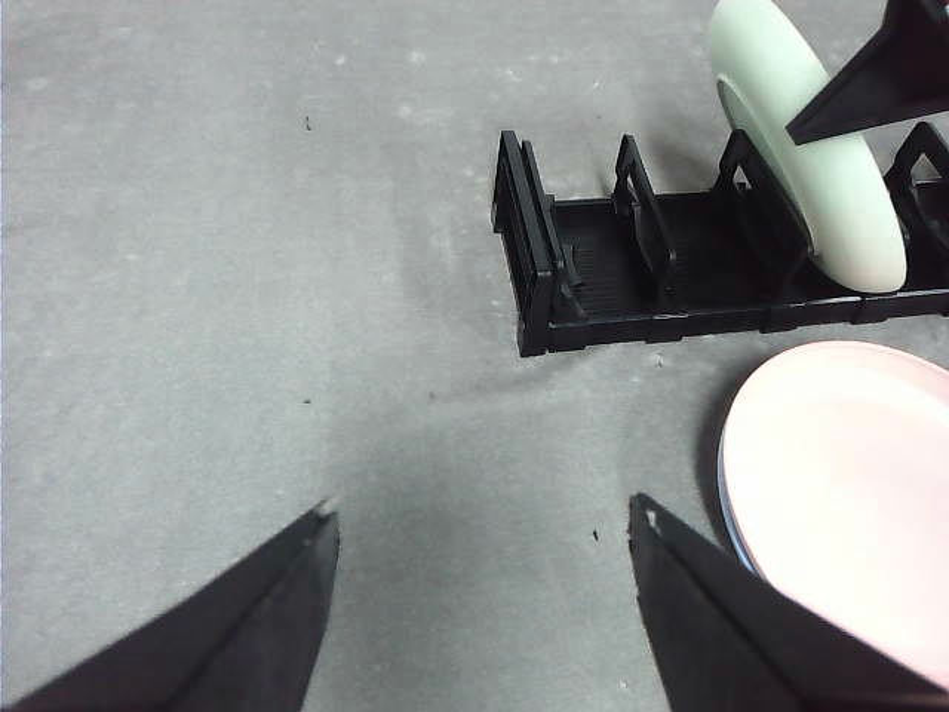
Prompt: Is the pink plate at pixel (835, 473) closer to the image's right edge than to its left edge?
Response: yes

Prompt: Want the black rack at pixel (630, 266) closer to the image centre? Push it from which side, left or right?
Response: right

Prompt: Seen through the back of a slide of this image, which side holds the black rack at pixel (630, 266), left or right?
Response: left

